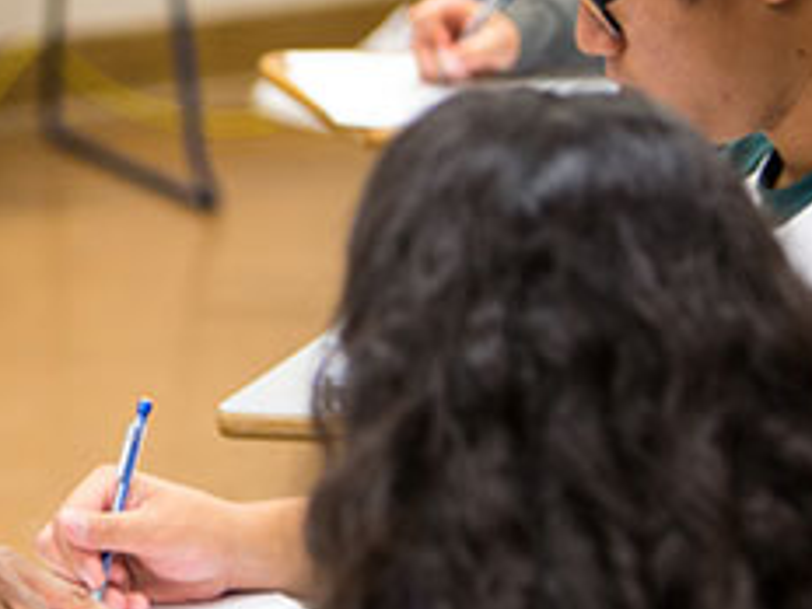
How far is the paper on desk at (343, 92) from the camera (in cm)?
586.4
